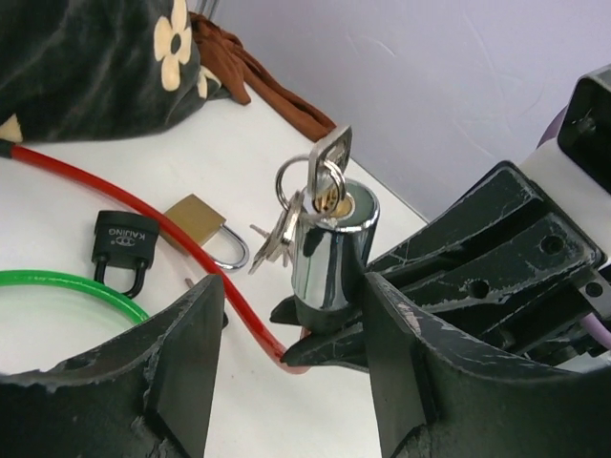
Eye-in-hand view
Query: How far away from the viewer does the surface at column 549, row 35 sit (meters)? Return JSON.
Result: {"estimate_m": 0.615}
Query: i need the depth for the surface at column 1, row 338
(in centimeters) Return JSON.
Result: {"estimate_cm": 29.6}
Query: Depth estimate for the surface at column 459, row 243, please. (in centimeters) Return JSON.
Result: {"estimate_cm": 17.7}
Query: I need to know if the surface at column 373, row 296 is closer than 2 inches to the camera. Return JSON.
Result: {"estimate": false}
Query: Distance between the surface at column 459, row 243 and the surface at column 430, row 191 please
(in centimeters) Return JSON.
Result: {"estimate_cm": 64.8}
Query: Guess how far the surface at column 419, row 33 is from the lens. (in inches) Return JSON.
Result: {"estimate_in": 27.3}
